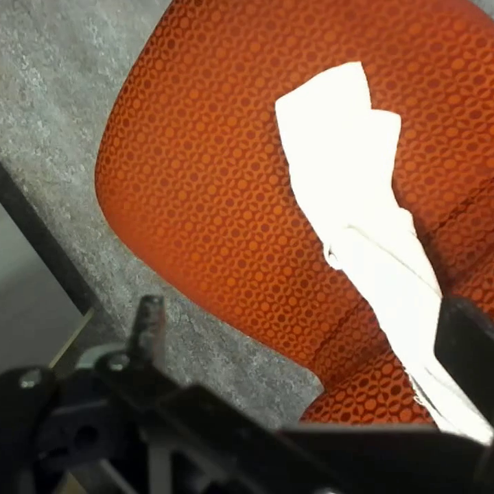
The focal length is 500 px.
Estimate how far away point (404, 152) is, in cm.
61.0
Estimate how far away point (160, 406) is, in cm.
9.3
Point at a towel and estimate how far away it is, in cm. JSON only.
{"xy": [343, 171], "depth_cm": 61.9}
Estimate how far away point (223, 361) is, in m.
1.396
